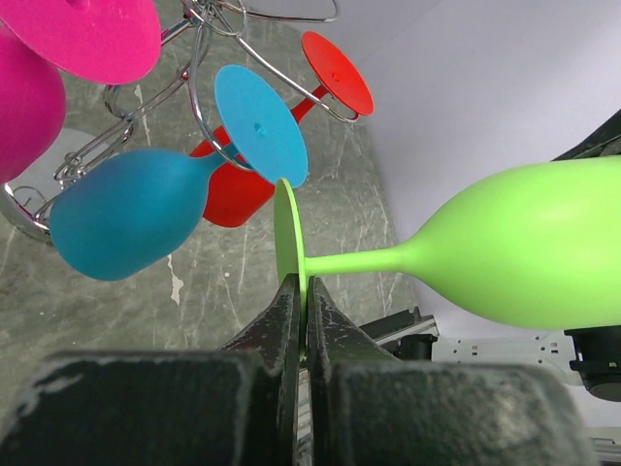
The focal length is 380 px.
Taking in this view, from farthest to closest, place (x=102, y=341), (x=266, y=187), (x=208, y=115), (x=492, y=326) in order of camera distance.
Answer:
(x=492, y=326)
(x=208, y=115)
(x=102, y=341)
(x=266, y=187)

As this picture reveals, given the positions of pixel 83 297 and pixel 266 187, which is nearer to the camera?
pixel 266 187

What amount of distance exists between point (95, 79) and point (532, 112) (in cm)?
83.9

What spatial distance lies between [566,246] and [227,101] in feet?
0.54

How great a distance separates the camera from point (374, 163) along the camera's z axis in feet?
3.18

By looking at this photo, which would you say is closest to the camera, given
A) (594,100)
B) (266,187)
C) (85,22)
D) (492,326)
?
(85,22)

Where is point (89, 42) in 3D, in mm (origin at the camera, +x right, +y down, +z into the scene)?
(-92, -81, 157)

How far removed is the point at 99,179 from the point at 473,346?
53.8 cm

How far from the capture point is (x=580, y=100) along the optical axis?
711mm

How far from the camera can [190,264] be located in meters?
0.52

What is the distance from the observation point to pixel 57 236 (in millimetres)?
250

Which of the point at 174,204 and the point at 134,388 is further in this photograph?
the point at 174,204

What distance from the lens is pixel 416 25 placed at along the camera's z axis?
0.94 meters

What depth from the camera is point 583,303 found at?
152 mm

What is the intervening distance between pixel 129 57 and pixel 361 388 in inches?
7.26

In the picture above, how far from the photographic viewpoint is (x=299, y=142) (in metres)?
0.24

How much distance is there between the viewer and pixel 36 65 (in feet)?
0.63

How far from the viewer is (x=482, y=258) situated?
155 mm

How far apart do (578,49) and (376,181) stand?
1.544 ft

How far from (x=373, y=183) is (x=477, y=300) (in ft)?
2.59

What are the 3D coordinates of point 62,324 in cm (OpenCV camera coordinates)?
(-26.1, 9.4, 39.7)

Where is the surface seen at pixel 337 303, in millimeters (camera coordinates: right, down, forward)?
(51, 126, 707)

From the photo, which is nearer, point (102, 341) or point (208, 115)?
point (102, 341)
